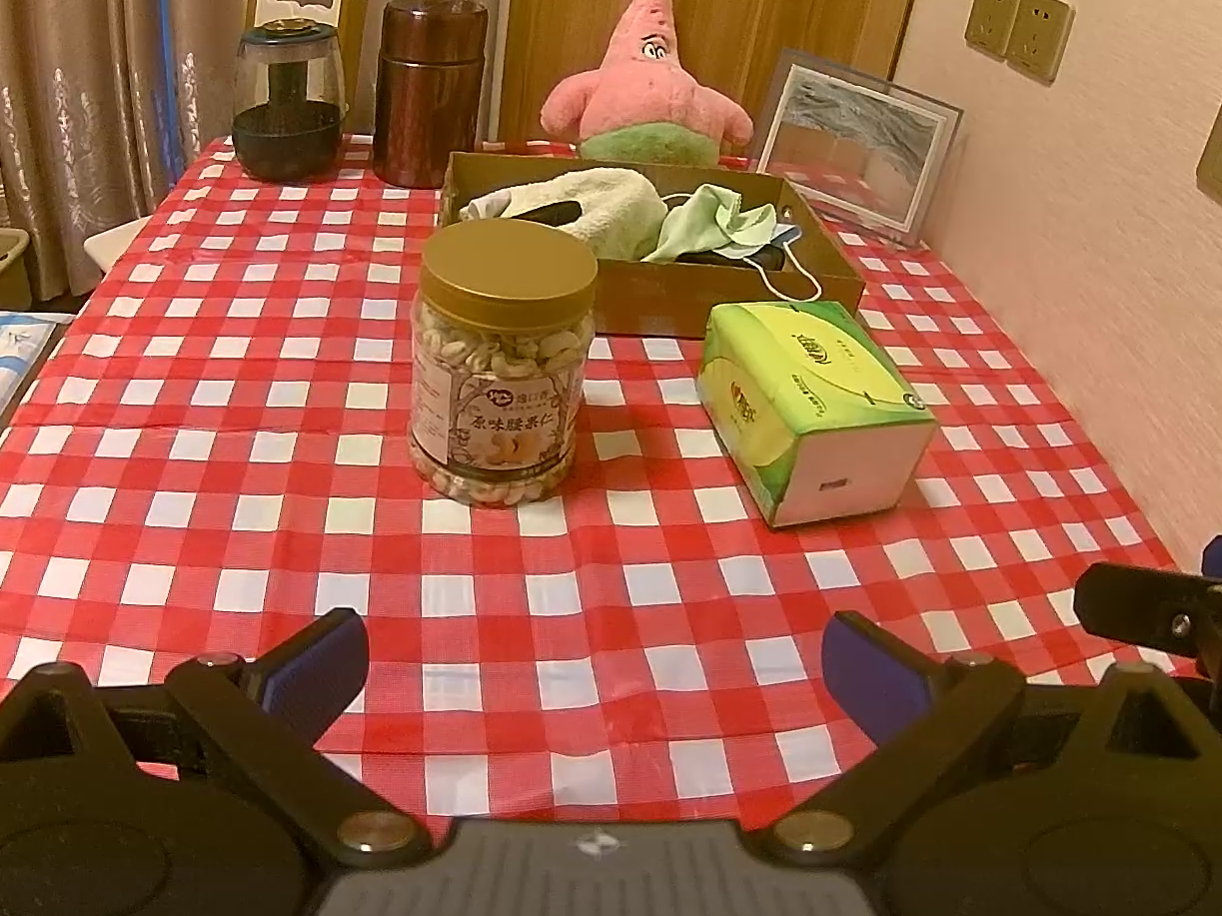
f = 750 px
<question>Please state where the pink starfish plush is relative to the camera as three numbers (x, y, z) in centimetres, using axes x right, y up, z forward.</question>
<answer>(3.9, 33.8, 71.5)</answer>
<question>With axes x right, y up, z forward, give the vector in centimetres that goes from the camera to the brown canister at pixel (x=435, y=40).</question>
<answer>(-15.9, 39.0, 64.7)</answer>
<question>How is the gold lid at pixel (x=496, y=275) positioned relative to the camera? Give its x, y, z in centimetres, where the axes are x right, y up, z forward.</question>
<answer>(-5.0, 8.0, 36.0)</answer>
